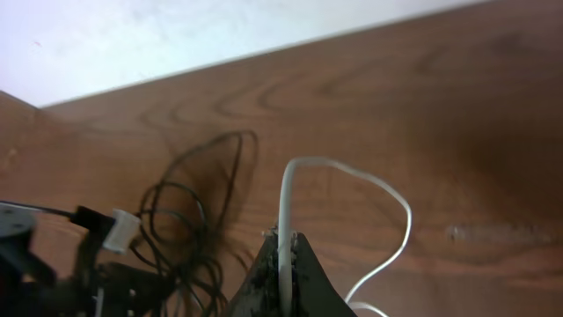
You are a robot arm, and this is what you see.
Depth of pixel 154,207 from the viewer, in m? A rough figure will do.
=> It's roughly 0.49 meters from the lens.
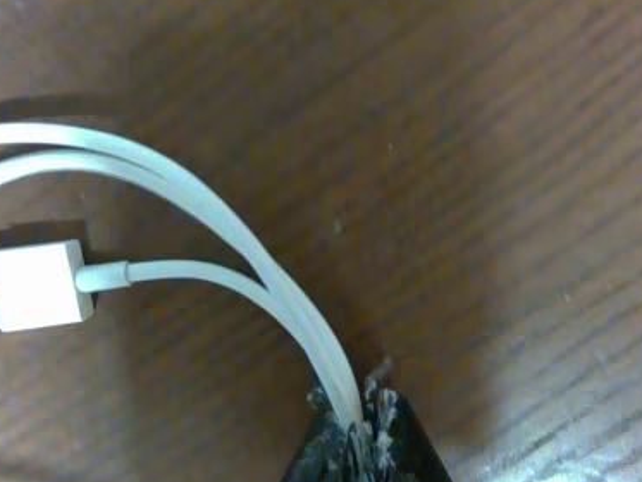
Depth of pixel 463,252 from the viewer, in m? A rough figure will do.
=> It's roughly 0.09 meters from the lens.
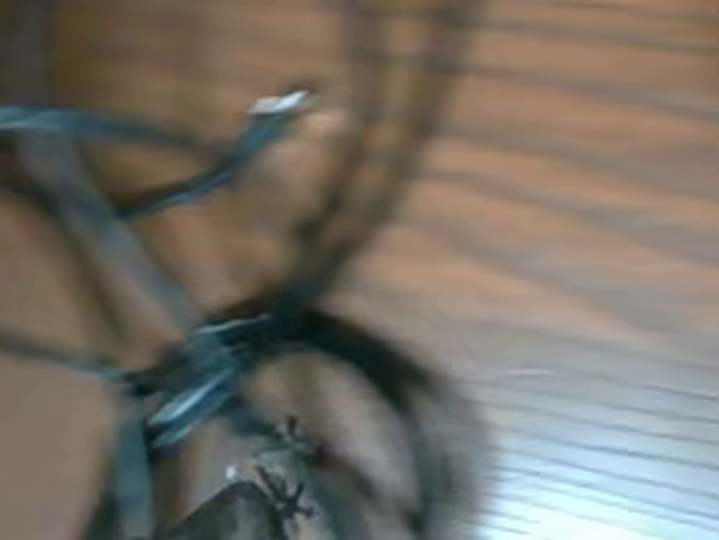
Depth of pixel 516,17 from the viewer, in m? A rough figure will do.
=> It's roughly 0.22 meters from the lens.
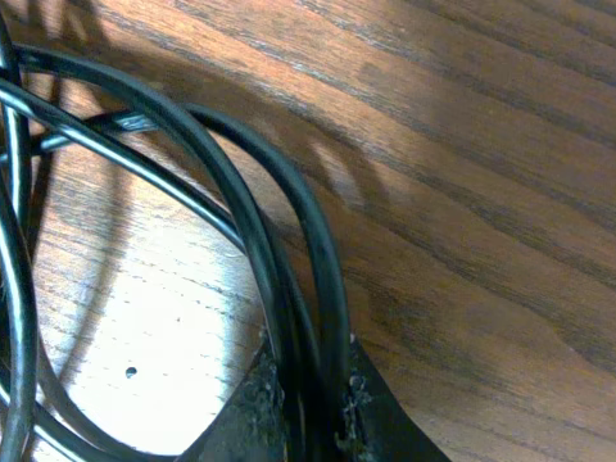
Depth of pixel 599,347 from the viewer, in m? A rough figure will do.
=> It's roughly 0.10 meters from the lens.
